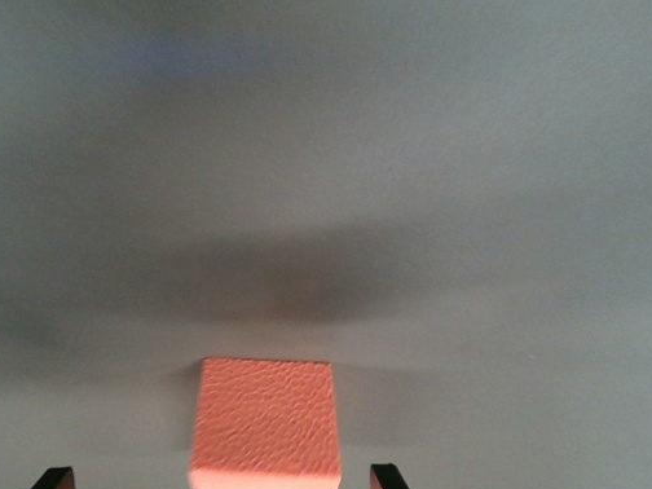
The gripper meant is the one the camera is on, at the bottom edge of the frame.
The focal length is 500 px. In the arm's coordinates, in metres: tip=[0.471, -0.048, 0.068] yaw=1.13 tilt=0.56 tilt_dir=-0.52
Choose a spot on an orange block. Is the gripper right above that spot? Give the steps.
Orange block: at (267, 474)
Spot straight below the gripper: (240, 309)
Error right in the image: about 0.014 m
Error up in the image: about -0.040 m
Image right, in the arm's axes = (cos(yaw), sin(yaw)) = (cos(1.13), sin(1.13)) = (0.427, 0.904)
Image up, in the arm's axes = (-sin(yaw), cos(yaw)) = (-0.904, 0.427)
Move = error right * image right + error up * image up = 0.014 * (0.427, 0.904) + (-0.040) * (-0.904, 0.427) = (0.042, -0.004) m
Goal = tip + move = (0.471, -0.048) + (0.042, -0.004) = (0.513, -0.052) m
Length of the move = sqrt(0.042^2 + (-0.004)^2) = 0.042 m
Lined up (within 0.02 m)? 0.042 >= 0.02, so no
